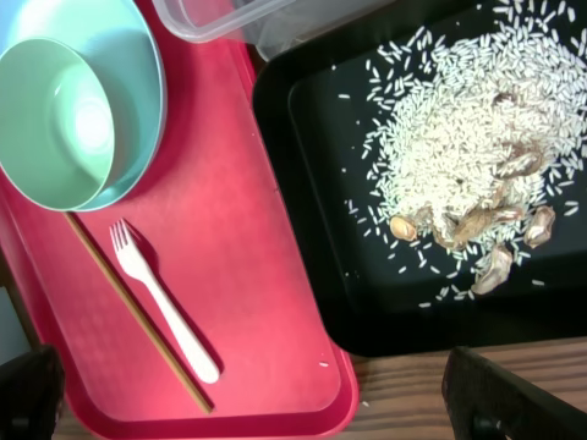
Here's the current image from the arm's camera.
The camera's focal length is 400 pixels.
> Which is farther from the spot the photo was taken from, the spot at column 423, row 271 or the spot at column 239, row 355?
The spot at column 239, row 355 sits farther back.
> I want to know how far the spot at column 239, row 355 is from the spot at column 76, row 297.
Around 17.2 centimetres.
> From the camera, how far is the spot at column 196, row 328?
Its depth is about 32.6 centimetres.
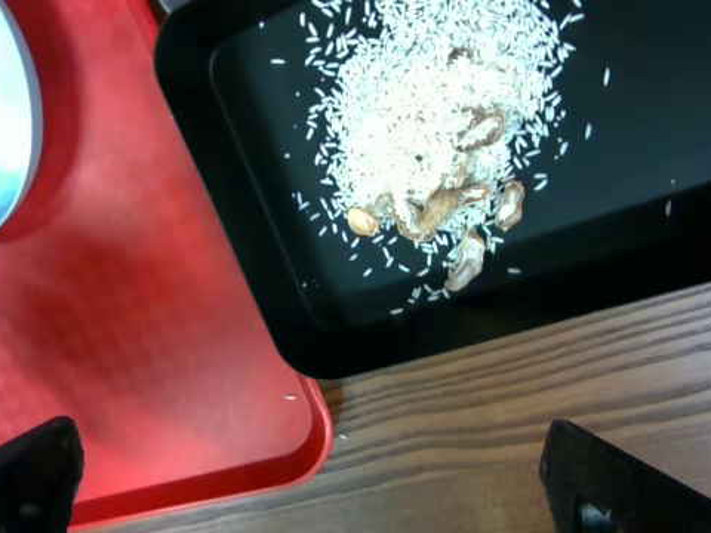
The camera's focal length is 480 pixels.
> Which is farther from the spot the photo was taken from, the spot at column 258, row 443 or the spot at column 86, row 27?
The spot at column 258, row 443 sits farther back.
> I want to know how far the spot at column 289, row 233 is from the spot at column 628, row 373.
Around 19.6 centimetres.
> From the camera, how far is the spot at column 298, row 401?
Its depth is about 29.5 centimetres.
